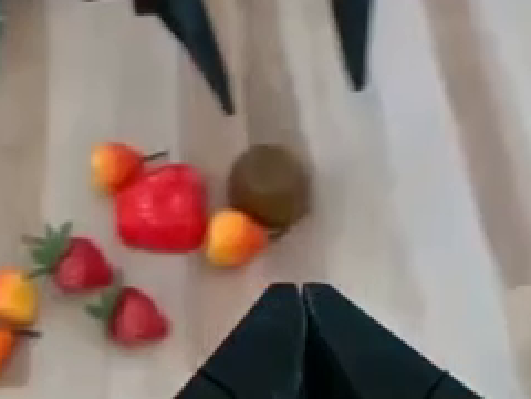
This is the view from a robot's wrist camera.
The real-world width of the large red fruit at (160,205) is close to 5.4 centimetres.
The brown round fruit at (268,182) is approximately 5.0 centimetres in width.
